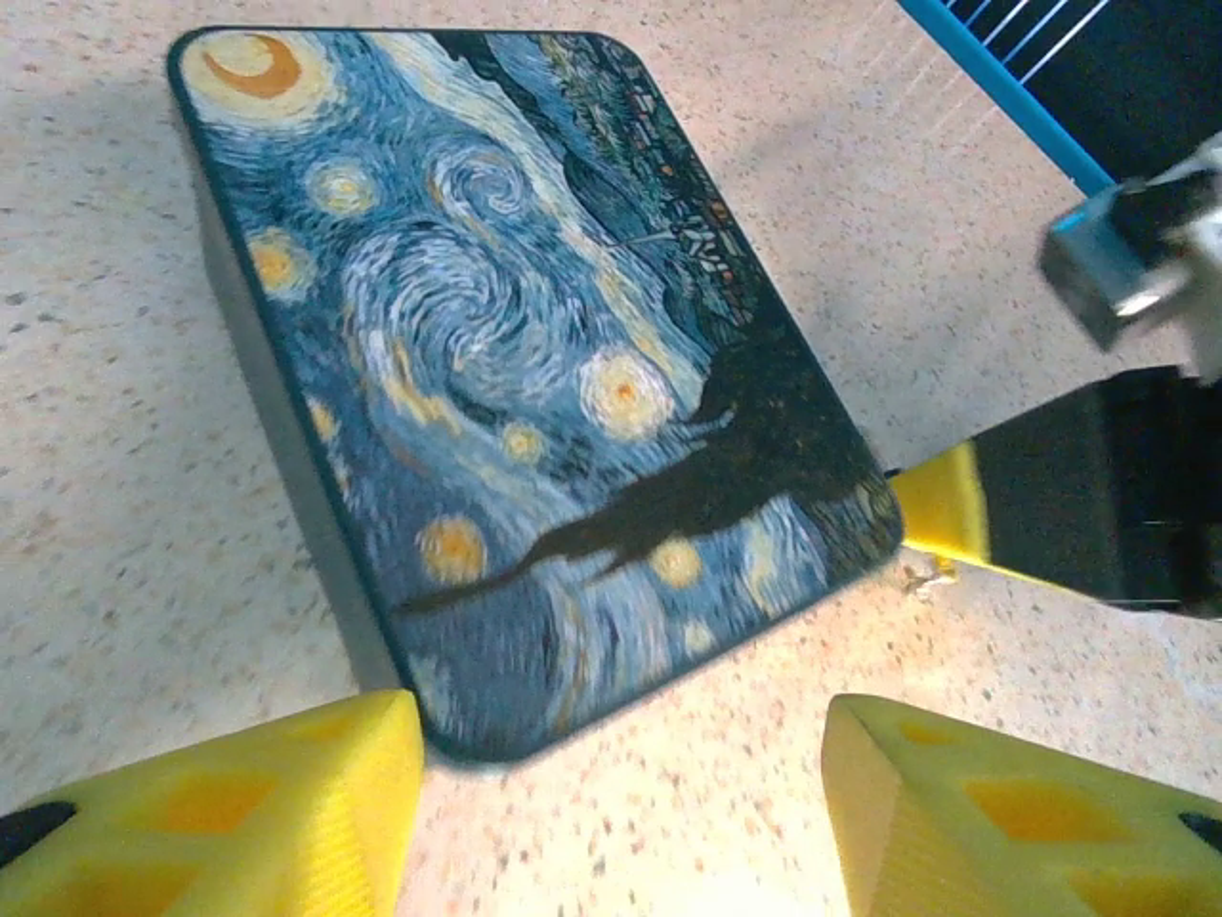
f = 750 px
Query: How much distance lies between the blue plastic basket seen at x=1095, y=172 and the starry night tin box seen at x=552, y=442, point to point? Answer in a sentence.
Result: It comes to 51.5 cm.
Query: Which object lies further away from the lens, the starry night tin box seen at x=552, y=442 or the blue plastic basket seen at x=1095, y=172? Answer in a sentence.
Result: The blue plastic basket is farther.
